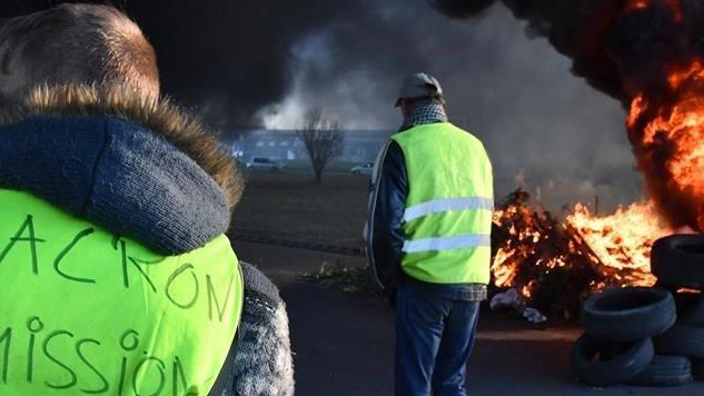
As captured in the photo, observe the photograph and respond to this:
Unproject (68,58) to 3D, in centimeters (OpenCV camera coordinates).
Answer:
(-46, -23, 153)

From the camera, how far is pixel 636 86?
40.8 ft

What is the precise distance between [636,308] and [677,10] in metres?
6.52

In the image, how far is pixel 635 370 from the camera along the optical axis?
7080 millimetres

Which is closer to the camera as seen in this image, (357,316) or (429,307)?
(429,307)

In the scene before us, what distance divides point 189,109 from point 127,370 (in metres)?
0.43

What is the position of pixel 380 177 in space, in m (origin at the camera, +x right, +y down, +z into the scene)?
(0.14, -0.10, 4.57)

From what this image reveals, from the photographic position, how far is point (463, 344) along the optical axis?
4.54m

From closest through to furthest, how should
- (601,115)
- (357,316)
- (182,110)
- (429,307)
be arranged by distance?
(182,110)
(429,307)
(357,316)
(601,115)

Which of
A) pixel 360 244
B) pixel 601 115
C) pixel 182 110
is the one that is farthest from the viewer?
pixel 601 115

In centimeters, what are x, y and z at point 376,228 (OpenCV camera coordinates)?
(11, 14, 451)

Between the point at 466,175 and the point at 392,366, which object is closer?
the point at 466,175

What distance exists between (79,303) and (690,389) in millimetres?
6550

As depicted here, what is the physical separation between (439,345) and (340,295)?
6209mm

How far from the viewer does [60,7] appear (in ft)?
5.11

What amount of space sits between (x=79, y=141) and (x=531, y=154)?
33.2 meters

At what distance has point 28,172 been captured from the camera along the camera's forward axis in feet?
4.29

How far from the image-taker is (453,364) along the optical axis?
4530mm

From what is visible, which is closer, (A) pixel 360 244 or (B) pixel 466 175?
(B) pixel 466 175

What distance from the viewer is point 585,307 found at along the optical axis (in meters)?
7.54

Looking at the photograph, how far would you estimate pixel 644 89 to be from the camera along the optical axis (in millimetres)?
12279

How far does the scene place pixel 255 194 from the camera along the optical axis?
31334mm

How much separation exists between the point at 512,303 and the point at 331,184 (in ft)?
99.5
